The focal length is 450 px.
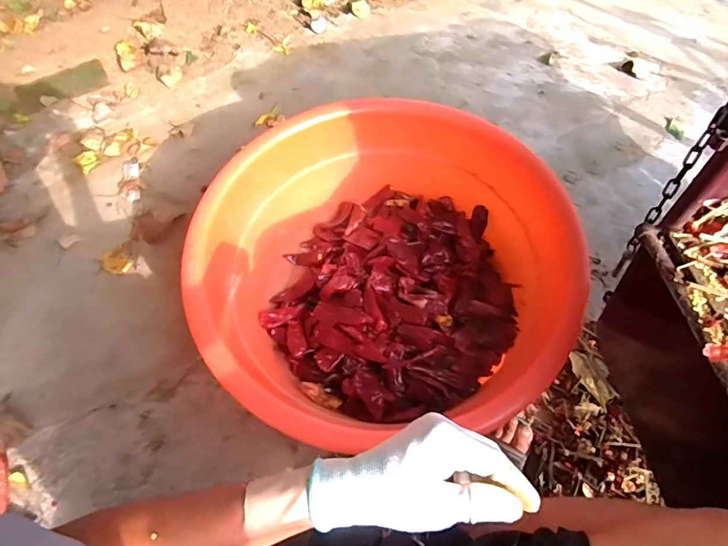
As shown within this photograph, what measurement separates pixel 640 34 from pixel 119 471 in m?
1.622

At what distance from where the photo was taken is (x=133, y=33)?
1367mm

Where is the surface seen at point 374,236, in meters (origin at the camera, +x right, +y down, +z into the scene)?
(0.022, -0.069, 0.864)

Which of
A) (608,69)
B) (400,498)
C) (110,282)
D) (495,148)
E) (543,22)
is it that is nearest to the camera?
(400,498)

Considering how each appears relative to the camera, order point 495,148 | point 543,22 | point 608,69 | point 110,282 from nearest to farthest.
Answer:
point 495,148, point 110,282, point 608,69, point 543,22

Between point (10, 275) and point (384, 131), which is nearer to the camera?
point (384, 131)

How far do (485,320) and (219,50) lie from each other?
3.657 feet

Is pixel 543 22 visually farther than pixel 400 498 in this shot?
Yes

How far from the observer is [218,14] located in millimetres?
1415

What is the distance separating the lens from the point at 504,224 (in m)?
0.819

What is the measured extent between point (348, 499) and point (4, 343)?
0.853m

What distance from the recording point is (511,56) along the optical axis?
4.002 feet

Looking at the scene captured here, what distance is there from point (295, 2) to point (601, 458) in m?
1.484

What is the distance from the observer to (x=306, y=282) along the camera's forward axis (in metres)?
0.857

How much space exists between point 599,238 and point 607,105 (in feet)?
1.342

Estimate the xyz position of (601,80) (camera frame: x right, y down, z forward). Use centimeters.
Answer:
(62.9, -50.9, 115.7)

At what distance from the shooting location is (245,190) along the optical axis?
0.767m

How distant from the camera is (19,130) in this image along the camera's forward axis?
3.851 feet

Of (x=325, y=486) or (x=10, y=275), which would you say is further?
(x=10, y=275)

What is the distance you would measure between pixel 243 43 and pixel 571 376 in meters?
1.241

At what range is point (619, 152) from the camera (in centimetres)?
100.5

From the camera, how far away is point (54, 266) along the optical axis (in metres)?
0.949

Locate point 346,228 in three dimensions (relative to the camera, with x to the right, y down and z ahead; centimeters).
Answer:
(-3.2, -8.6, 87.7)
